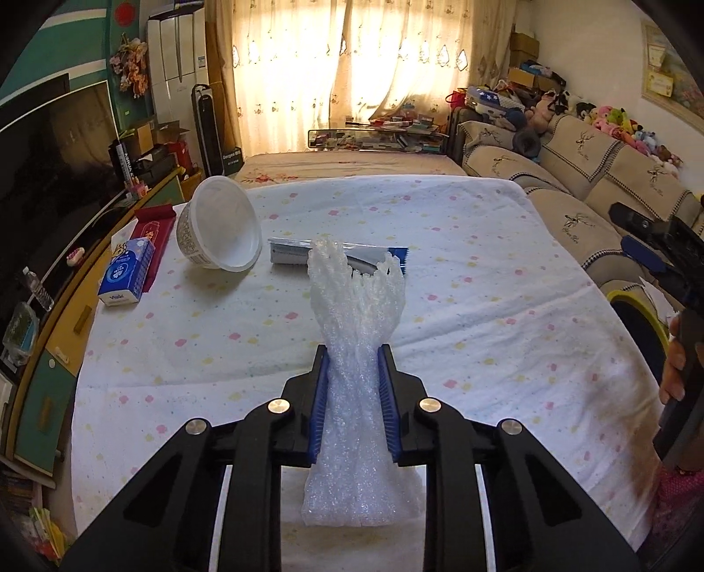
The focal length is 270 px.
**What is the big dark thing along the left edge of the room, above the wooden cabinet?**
It is a flat-screen television.

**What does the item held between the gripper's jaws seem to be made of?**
Clear plastic bubble wrap

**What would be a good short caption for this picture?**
Robot gripper working at a living-room table

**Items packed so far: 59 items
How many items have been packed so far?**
59 items

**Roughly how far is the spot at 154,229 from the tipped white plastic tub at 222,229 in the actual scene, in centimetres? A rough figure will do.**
~14 cm

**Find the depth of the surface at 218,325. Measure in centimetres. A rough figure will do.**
~20 cm

